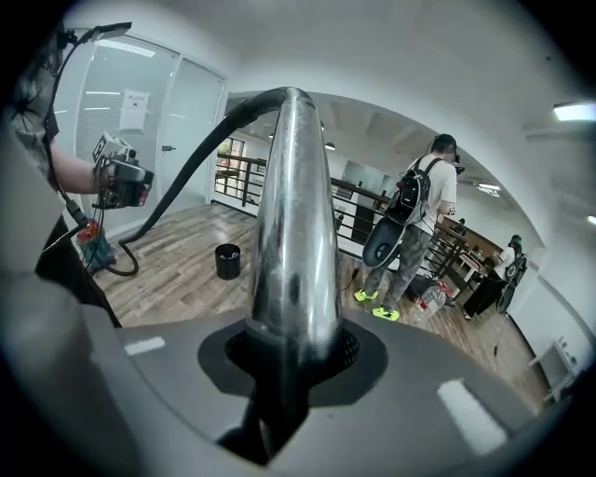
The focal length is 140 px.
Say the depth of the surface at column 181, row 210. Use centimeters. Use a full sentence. Relative to the camera, the surface at column 181, row 210 sits at a depth of 197.6 centimetres.
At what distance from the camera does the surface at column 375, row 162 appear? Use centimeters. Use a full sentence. From where the picture was taken, the surface at column 375, row 162 is about 493.8 centimetres away.
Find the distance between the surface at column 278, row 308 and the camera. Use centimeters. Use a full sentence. The surface at column 278, row 308 has a depth from the camera of 6.2 centimetres.
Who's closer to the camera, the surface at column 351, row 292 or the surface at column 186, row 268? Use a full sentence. Comparing how far the surface at column 351, row 292 and the surface at column 186, row 268 are from the camera, the nearer is the surface at column 186, row 268.
